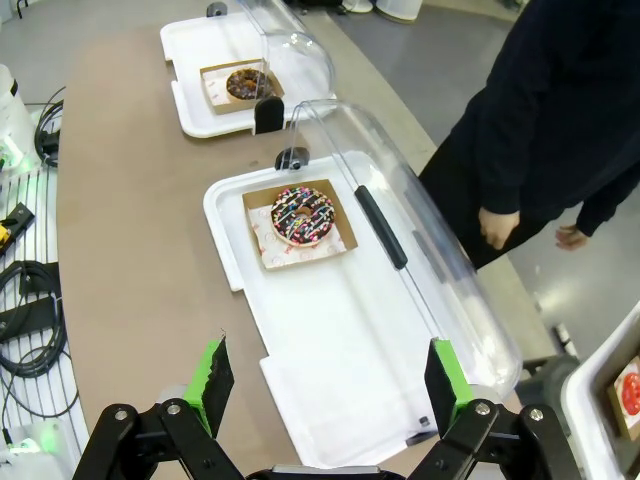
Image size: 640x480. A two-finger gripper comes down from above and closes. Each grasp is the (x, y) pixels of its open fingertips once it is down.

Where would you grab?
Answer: [[361, 230], [397, 223]]

